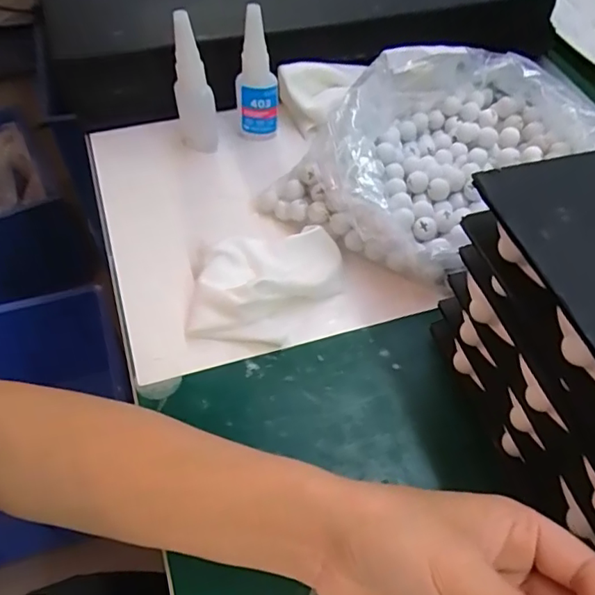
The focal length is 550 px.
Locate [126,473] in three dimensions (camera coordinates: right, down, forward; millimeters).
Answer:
(-82, 84, 259)

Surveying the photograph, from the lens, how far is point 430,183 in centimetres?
42.0

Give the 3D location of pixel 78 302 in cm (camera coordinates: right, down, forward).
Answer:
(-41.0, 1.3, 104.9)

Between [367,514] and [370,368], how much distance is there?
0.15 meters

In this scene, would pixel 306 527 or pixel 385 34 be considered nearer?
pixel 306 527

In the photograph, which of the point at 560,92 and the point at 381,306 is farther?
the point at 560,92

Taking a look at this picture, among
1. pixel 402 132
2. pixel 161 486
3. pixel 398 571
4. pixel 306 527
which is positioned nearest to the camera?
pixel 398 571

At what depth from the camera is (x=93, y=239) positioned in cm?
116.6

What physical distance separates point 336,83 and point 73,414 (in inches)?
14.70

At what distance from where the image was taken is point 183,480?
0.826 ft

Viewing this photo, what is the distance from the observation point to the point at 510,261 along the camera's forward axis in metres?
0.27

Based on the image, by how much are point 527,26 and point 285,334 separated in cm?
45.6

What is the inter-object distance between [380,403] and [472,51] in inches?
12.97

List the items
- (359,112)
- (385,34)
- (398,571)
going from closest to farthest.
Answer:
(398,571)
(359,112)
(385,34)

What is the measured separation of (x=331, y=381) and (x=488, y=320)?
10.6cm

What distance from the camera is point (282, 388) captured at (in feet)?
1.14

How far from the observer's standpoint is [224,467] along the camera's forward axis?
0.837ft

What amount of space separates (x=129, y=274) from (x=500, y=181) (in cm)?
46.4

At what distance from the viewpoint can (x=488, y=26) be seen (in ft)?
1.90

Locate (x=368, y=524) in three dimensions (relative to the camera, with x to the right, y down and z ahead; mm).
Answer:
(28, 91, 211)

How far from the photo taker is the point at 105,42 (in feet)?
1.52

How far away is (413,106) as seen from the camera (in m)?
0.50

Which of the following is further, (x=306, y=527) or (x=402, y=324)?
(x=402, y=324)
